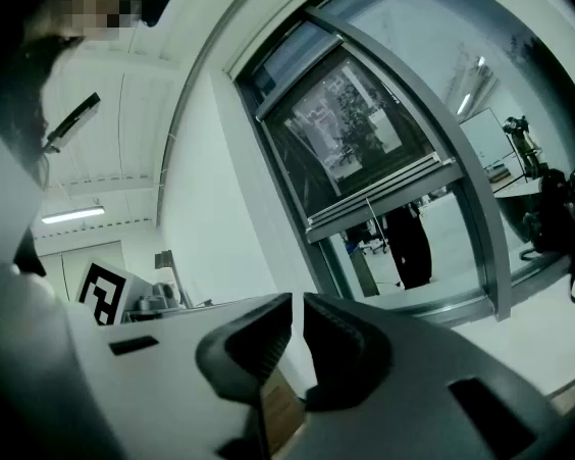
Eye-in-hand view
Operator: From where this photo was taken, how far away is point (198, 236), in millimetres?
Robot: Point (198, 236) sits about 1141 millimetres away.
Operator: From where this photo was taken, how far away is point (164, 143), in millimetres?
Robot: Point (164, 143) sits about 1439 millimetres away.
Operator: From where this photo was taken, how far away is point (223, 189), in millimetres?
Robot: Point (223, 189) sits about 752 millimetres away.
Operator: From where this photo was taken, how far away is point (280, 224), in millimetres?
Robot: Point (280, 224) sits about 770 millimetres away.
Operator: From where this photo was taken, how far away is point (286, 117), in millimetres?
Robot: Point (286, 117) sits about 776 millimetres away.
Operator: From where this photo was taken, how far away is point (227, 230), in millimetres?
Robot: Point (227, 230) sits about 782 millimetres away.
